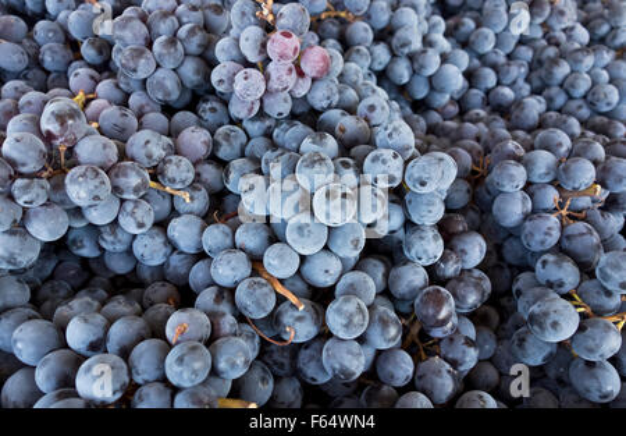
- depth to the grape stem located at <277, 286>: 20.8 centimetres
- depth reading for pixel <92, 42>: 25.5 centimetres
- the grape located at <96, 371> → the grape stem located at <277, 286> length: 5.7 centimetres
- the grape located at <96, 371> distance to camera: 18.4 centimetres
